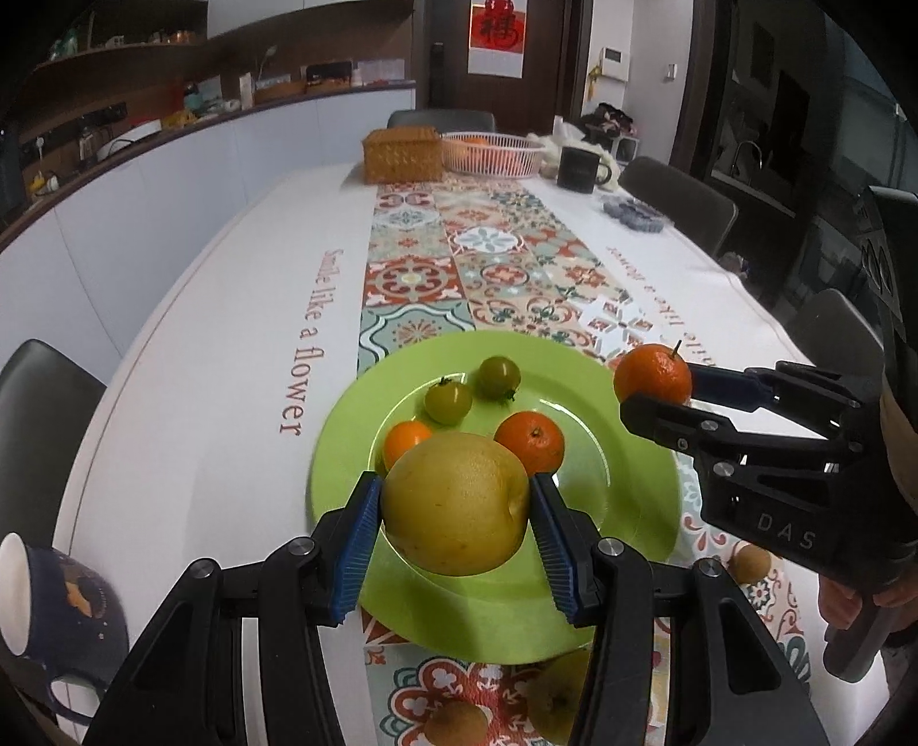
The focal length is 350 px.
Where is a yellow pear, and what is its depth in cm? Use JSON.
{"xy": [457, 496], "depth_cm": 9.4}
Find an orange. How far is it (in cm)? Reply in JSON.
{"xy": [531, 436], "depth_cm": 18.2}
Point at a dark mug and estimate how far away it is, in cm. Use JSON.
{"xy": [578, 169], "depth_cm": 60.2}
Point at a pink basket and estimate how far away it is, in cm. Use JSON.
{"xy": [508, 156], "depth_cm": 61.1}
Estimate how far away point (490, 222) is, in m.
0.469
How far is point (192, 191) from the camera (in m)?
0.897
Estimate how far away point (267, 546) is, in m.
0.170
